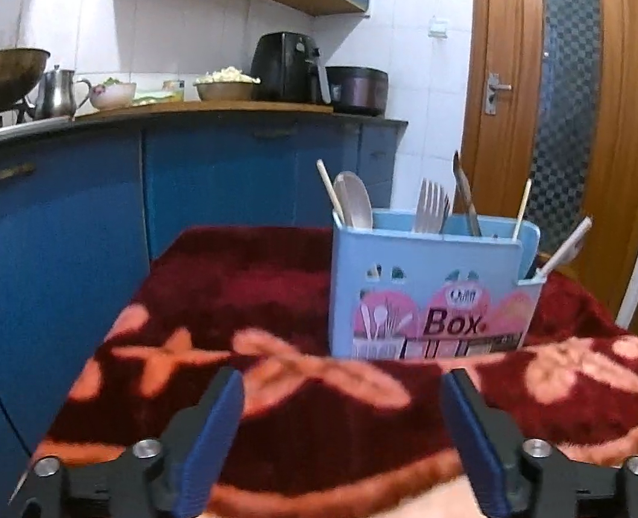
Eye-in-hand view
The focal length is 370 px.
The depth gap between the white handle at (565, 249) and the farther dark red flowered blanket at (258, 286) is 128mm.
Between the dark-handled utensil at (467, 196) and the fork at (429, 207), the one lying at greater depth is the dark-handled utensil.
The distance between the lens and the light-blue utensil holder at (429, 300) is 275mm.
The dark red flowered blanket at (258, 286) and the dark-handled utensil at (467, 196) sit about 233mm from each other.
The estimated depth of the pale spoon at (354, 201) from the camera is 299mm.
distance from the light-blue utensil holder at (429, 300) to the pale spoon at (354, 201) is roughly 99mm
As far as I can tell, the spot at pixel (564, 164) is 1243mm from the camera.
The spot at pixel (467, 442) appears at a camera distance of 82mm.
